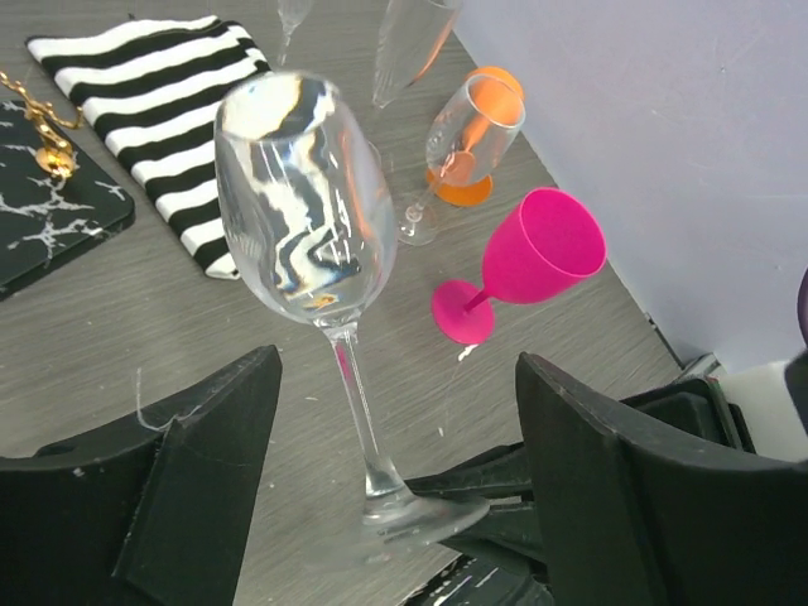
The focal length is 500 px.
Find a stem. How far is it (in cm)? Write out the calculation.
Pixel: (383, 480)
Edges: (341, 326), (387, 493)
Apparent span = sqrt((387 - 341)**2 + (493 - 326)**2) = 173 px
Physical span ~ 6.5 cm
Distance from the camera = focal length * physical span / apparent span = 500 * 6.5 / 173 = 18.8 cm
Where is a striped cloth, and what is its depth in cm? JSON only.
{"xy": [149, 82], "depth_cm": 48.1}
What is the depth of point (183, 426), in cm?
8.7
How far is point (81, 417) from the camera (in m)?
0.351
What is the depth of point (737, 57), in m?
0.531
